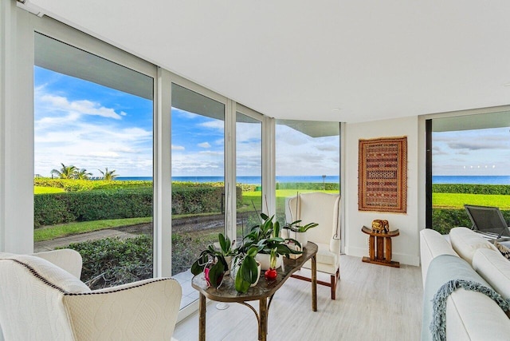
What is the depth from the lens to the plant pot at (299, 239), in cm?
243.6
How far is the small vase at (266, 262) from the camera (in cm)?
180.6
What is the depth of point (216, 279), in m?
1.54
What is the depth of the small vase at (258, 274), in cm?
166.8
